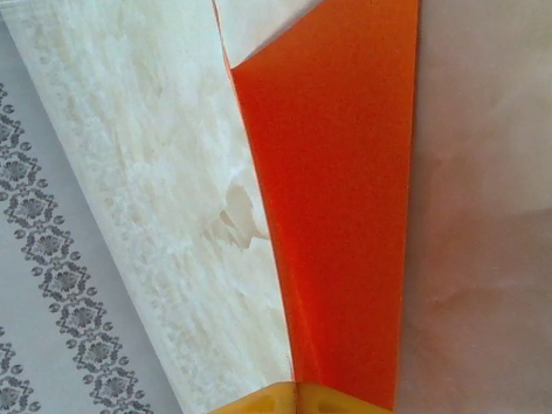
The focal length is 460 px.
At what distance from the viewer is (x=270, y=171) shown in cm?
14.3

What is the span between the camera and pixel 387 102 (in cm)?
9.9

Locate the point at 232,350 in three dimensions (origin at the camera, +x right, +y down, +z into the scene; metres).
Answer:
(-0.028, 0.093, 0.294)

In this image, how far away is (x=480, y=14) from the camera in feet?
0.253

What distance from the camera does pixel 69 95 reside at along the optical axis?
0.445 metres

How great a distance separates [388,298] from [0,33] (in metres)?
0.782

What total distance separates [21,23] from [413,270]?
0.566 meters

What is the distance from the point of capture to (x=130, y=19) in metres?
0.224

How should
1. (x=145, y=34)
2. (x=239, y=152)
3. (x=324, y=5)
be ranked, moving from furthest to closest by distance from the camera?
1. (x=145, y=34)
2. (x=239, y=152)
3. (x=324, y=5)

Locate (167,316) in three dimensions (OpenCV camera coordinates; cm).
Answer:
(-10.7, 10.9, 45.6)

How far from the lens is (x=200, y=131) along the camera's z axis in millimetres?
201

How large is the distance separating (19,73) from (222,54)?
0.674m

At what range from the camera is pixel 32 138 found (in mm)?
698

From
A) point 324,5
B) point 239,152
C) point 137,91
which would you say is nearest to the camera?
point 324,5

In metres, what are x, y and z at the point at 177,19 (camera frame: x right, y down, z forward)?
(-0.037, -0.071, 0.179)

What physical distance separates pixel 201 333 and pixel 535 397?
0.290m

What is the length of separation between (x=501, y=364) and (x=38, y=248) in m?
0.704

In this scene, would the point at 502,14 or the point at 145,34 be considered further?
the point at 145,34

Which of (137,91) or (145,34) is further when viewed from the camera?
(137,91)

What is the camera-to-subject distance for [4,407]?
631mm

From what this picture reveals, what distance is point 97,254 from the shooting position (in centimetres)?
70.8

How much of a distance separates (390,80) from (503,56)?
0.99 inches

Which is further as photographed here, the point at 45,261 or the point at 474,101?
the point at 45,261
